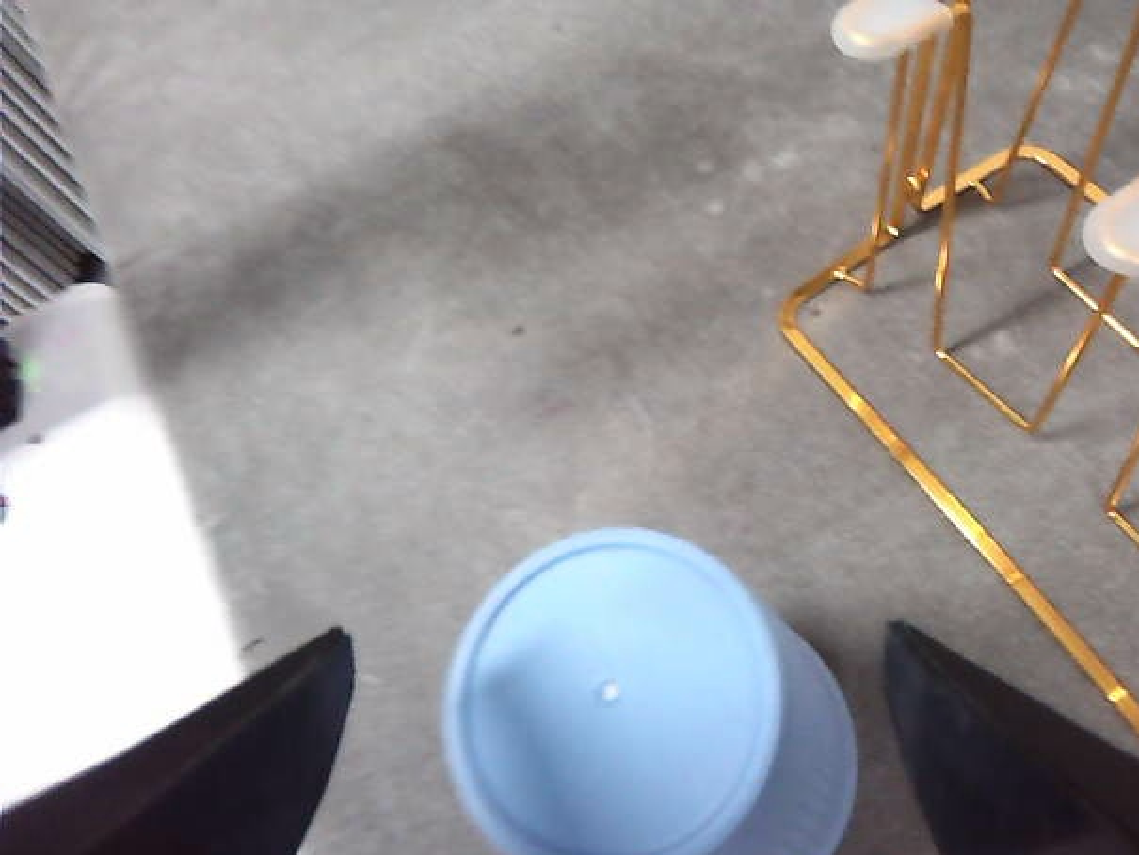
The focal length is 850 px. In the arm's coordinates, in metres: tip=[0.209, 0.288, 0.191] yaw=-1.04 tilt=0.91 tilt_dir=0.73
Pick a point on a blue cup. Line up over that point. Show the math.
Blue cup: pixel (650, 748)
Spot straight below the gripper: (652, 689)
Offset right in the picture ≈ 0.000 m
Offset up in the picture ≈ -0.010 m
Picture right, in the arm's axes = (cos(yaw), sin(yaw)) = (cos(-1.04), sin(-1.04)) = (0.506, -0.862)
Picture up, in the arm's axes = (-sin(yaw), cos(yaw)) = (0.862, 0.506)
Move = offset right × picture right + offset up × picture up = 0.000 × (0.506, -0.862) + (-0.010) × (0.862, 0.506) = (-0.009, -0.005) m
Goal = tip + move = (0.209, 0.288) + (-0.009, -0.005) = (0.200, 0.283) m
Length of the move = √((-0.009)² + (-0.005)²) = 0.010 m
Lined up before the move (within 0.02 m)? 0.010 < 0.02, so yes
